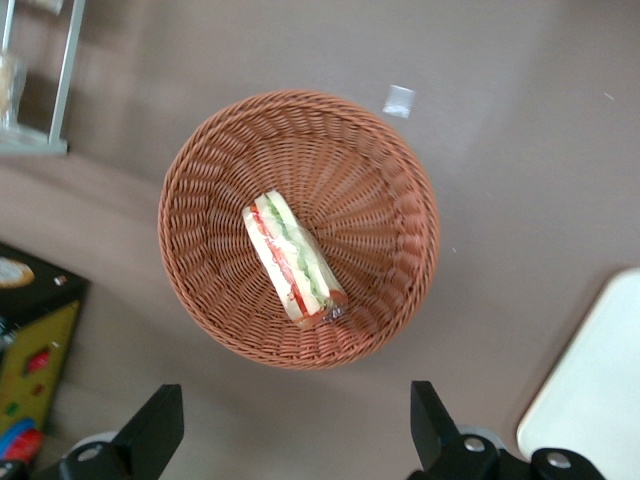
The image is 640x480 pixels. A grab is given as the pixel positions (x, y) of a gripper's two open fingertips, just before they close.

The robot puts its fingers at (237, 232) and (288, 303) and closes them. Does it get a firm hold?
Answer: No

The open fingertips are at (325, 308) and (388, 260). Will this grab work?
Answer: No

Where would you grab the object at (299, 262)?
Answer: [[270, 300], [331, 251]]

